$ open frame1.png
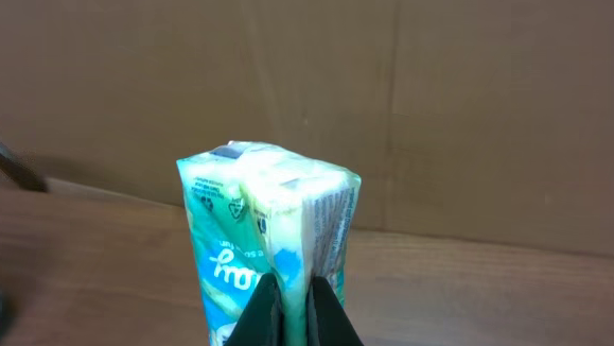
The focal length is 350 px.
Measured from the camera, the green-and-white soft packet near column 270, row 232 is 8.5 cm away.
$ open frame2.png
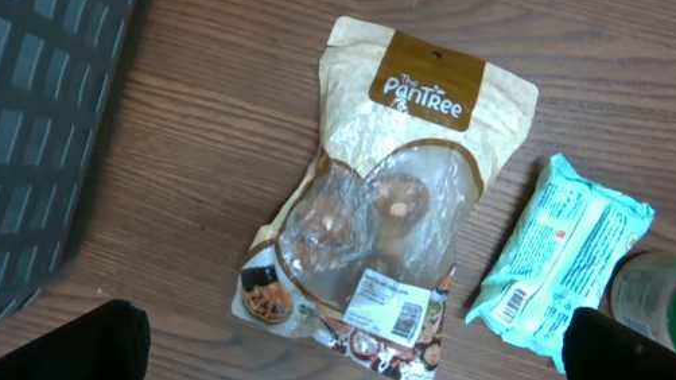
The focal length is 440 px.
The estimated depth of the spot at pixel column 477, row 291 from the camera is 31.1 cm.
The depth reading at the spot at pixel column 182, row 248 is 32.2 cm.
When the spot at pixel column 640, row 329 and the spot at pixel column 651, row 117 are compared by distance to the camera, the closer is the spot at pixel column 640, row 329.
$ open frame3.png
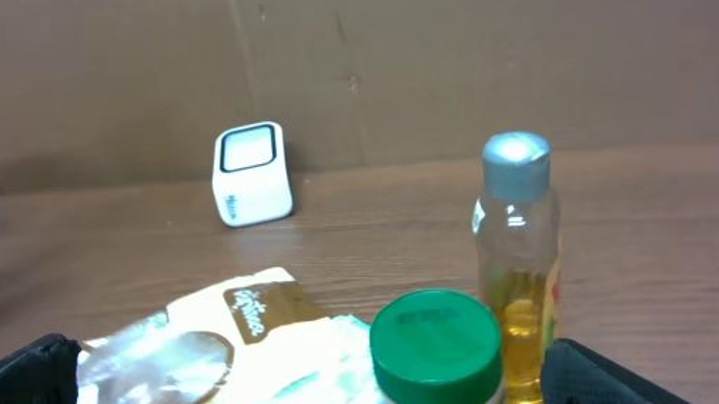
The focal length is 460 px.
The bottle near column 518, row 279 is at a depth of 24.0 cm.
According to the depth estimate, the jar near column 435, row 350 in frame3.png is 22.5 cm from the camera.
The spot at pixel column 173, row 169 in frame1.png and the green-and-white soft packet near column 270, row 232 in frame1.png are 52.9 cm apart.
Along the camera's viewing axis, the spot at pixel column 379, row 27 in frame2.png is 31.4 cm out.
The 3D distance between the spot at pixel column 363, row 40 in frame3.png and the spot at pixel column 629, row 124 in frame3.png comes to 33.0 cm.
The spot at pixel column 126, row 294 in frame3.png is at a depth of 46.4 cm.
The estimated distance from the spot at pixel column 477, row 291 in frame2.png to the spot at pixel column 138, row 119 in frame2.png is 27.6 cm.
